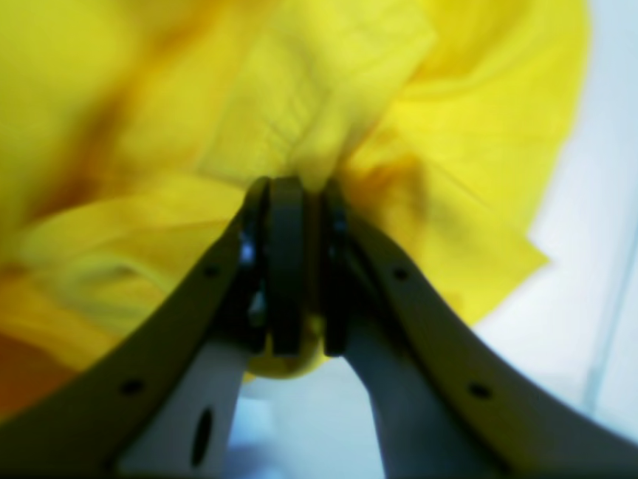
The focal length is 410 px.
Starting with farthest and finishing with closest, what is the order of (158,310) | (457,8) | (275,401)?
(275,401) > (457,8) > (158,310)

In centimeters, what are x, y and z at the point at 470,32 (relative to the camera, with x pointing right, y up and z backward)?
(4.2, 5.7, -11.4)

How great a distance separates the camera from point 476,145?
0.121 metres

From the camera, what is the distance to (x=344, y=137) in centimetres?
11.9

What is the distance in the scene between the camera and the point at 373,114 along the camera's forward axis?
0.118 metres

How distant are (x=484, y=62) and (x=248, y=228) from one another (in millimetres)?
81

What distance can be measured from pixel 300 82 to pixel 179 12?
0.041m

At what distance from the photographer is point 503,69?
115 millimetres

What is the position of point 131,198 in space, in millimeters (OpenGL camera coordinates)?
(-62, 13, -131)

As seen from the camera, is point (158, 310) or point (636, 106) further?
point (636, 106)

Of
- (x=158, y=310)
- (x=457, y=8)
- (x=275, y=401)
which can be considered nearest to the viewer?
(x=158, y=310)

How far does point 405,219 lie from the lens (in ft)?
0.409

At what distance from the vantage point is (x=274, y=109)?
4.67 inches

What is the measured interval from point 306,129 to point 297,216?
0.037m

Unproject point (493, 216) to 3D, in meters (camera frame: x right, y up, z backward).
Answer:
(0.052, 0.007, -0.124)

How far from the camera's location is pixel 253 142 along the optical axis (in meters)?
0.121

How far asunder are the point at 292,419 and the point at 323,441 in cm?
1.6

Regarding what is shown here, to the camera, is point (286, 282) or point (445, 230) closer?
point (286, 282)

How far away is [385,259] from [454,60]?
67mm

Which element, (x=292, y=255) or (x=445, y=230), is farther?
(x=445, y=230)

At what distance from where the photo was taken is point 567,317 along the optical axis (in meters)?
0.139

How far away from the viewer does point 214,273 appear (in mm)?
85
